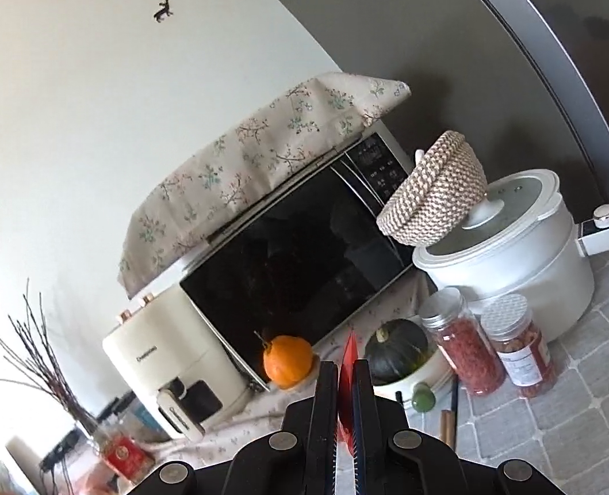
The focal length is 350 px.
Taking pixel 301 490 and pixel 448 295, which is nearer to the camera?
pixel 301 490

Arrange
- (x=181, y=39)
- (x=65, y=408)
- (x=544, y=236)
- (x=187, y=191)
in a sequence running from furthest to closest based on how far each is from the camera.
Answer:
(x=181, y=39)
(x=65, y=408)
(x=187, y=191)
(x=544, y=236)

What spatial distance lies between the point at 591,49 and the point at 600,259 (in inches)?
13.23

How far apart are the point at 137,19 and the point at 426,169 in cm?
104.2

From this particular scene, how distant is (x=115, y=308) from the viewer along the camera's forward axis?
0.86 metres

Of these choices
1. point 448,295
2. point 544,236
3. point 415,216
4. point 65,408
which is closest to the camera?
point 544,236

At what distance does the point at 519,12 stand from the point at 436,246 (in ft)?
1.24

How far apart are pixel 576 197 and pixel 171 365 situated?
0.81 metres

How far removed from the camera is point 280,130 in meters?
0.58

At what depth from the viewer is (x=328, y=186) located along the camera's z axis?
23.91 inches

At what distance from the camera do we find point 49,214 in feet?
2.71

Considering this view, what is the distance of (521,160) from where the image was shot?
1.831 ft

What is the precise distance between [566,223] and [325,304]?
413 mm

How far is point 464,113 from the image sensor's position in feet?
2.03

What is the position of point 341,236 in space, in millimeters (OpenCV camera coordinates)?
(65, -20, 619)

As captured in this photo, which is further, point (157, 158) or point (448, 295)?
point (157, 158)

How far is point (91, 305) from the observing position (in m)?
0.85

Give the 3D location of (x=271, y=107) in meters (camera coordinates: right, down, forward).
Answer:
(-0.061, -0.240, 0.577)

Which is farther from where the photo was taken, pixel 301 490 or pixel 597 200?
pixel 597 200

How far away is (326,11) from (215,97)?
37.0 cm

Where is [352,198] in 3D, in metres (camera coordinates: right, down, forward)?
(0.083, -0.086, 0.617)

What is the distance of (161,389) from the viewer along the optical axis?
616 mm

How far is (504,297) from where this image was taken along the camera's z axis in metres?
0.34
